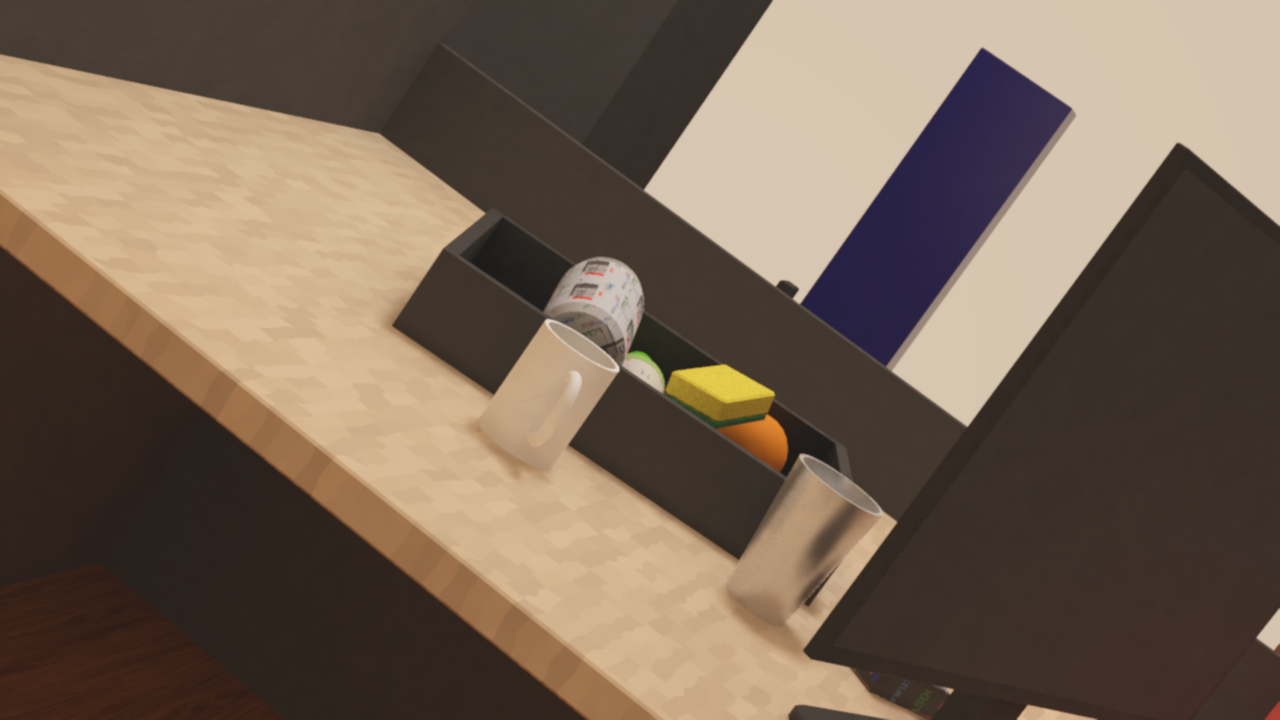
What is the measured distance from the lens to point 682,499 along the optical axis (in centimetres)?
157.7

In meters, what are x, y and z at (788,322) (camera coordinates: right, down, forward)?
(0.161, -0.041, 2.154)

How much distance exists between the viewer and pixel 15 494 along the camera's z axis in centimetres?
208.1

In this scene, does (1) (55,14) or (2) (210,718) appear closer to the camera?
(1) (55,14)

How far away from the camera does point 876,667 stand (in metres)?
1.152

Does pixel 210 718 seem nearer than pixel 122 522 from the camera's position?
Yes

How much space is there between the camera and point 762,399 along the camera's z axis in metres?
1.712

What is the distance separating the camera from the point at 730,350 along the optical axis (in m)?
2.172

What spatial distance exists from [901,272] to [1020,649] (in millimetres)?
3514

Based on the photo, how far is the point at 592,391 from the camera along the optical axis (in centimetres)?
145.2

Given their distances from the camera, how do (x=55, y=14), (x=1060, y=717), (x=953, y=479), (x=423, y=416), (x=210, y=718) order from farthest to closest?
(x=210, y=718)
(x=1060, y=717)
(x=55, y=14)
(x=423, y=416)
(x=953, y=479)

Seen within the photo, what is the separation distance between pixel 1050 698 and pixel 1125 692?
103mm

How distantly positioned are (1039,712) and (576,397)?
57.8 cm

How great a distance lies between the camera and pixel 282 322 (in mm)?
1393

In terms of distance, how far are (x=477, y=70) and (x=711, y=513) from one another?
2.768ft

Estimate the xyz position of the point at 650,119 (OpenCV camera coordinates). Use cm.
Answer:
(1.7, -38.2, 315.8)

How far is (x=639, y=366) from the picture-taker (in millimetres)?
1681
